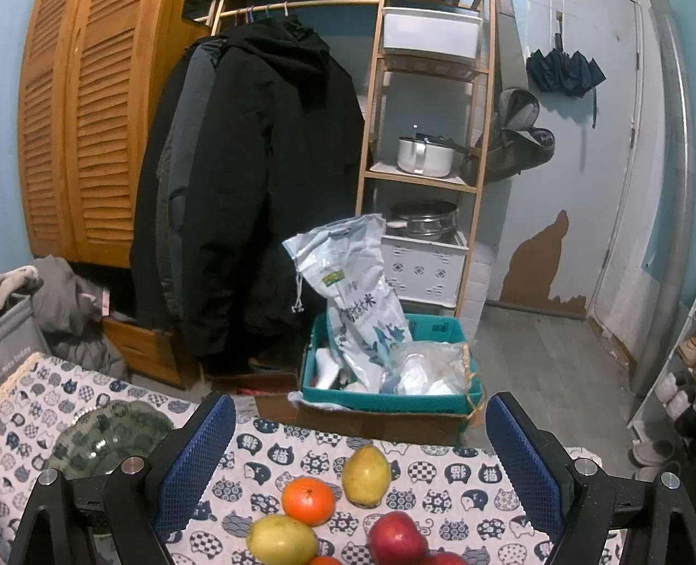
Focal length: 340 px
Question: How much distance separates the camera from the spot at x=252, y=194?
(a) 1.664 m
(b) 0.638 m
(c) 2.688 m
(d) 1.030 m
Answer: b

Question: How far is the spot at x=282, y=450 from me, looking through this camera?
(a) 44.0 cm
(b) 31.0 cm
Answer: a

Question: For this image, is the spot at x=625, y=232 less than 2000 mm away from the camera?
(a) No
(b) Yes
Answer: b

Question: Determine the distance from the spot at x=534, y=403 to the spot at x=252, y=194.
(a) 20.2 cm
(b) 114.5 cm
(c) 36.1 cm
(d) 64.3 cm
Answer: b

